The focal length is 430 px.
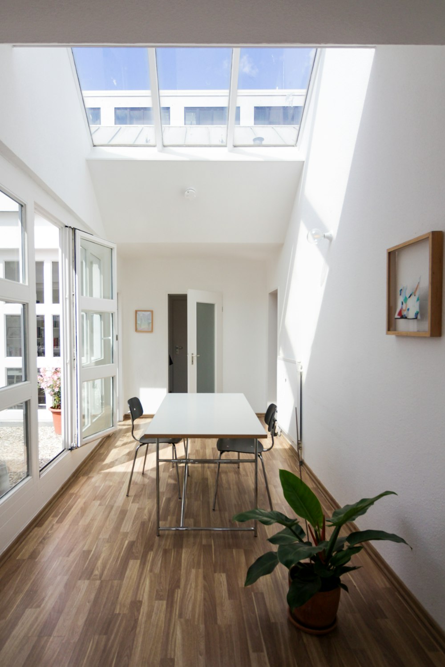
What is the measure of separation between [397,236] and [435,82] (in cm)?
75

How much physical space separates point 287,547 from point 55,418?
4.42 metres

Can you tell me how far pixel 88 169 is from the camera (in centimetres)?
480

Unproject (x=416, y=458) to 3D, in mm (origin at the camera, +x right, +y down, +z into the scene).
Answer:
(983, 634, 2168)

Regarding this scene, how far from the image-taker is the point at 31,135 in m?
3.12

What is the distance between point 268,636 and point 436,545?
0.90 meters

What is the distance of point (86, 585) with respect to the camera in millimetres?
2443

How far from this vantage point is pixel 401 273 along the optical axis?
2.35 m

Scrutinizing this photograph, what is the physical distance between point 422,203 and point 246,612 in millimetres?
2269

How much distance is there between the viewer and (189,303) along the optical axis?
20.6 feet

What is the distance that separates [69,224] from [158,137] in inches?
56.1

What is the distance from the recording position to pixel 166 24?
66.4 inches

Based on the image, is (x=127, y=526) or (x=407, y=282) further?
(x=127, y=526)

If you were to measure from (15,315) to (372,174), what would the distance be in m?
2.60

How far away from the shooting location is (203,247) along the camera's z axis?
6066mm

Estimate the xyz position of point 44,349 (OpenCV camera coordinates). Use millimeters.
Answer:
(-2667, 236, 6410)

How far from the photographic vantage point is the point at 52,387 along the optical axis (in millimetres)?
5746

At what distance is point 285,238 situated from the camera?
5.66m

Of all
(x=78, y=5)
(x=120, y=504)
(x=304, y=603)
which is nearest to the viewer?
(x=78, y=5)

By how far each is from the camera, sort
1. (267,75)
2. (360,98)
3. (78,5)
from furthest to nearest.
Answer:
(267,75)
(360,98)
(78,5)

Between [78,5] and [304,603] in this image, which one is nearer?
[78,5]

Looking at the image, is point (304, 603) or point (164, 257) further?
point (164, 257)

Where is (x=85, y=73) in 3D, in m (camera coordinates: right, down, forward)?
(-1.37, -2.61, 4.30)
